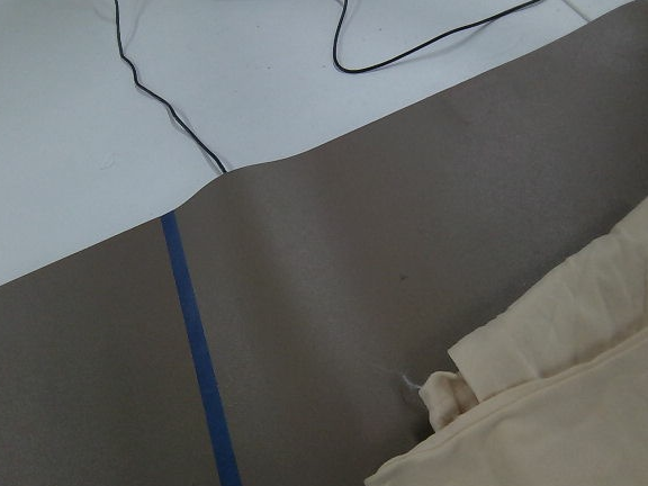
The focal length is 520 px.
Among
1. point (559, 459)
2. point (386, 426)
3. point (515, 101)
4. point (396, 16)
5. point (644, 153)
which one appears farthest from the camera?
point (396, 16)

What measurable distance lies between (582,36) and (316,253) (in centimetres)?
23.2

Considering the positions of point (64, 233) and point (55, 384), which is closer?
point (55, 384)

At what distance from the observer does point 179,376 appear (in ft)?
0.948

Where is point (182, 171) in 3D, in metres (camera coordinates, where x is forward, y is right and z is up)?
(0.522, -0.140, 0.071)

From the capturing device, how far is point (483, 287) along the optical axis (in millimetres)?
277

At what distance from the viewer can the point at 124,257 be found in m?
0.342

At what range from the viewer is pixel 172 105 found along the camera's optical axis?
0.580 m

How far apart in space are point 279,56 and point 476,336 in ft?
1.421

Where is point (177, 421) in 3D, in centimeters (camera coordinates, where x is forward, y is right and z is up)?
(27.5, -7.8, -9.4)

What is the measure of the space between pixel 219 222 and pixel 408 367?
0.504 ft

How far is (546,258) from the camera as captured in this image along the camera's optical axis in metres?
0.278

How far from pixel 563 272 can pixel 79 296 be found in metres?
0.285

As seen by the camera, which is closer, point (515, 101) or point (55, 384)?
point (55, 384)

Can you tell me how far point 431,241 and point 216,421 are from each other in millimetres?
152

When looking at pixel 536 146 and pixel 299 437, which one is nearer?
pixel 299 437

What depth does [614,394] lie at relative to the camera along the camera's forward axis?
0.755ft

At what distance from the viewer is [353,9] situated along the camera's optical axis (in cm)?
59.4

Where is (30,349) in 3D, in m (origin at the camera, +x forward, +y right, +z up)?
(0.321, -0.180, -0.065)

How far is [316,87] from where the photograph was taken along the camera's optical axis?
21.32 inches

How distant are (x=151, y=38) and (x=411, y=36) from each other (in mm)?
324

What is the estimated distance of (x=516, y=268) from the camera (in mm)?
279

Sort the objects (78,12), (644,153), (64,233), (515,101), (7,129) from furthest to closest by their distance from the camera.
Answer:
(78,12), (7,129), (64,233), (515,101), (644,153)
